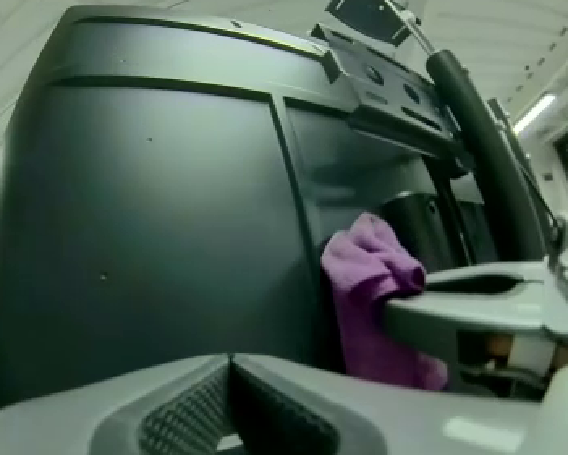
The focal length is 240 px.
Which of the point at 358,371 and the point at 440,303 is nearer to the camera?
the point at 440,303

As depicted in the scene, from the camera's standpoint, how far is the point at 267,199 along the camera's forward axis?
21.7 cm

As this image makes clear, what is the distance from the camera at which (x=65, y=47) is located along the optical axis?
0.170 metres

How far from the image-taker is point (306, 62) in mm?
343

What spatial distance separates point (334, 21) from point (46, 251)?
6.776 feet

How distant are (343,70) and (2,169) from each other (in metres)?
0.306

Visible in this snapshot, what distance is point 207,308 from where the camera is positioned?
163mm

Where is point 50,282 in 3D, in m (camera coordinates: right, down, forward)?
(-0.153, 0.037, 0.113)

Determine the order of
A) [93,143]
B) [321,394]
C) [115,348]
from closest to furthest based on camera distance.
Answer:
[321,394], [115,348], [93,143]

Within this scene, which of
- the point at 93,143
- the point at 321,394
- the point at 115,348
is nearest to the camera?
the point at 321,394

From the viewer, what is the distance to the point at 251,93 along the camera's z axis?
25.5 cm

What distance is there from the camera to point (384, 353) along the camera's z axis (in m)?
0.156

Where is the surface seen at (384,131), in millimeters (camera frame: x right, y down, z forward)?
(92, -84, 216)

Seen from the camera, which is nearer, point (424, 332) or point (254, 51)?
point (424, 332)

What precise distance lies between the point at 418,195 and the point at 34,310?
1.255ft

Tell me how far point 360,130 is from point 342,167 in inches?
2.80

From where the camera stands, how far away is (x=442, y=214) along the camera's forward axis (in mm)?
303

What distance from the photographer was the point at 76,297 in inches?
4.74

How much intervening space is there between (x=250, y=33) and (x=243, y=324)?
389 mm

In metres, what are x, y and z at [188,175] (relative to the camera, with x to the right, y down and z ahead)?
(-0.077, -0.044, 0.189)

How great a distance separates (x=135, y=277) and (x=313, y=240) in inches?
5.91

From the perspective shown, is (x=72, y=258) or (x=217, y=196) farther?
(x=217, y=196)

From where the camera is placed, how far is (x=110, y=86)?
7.03 inches
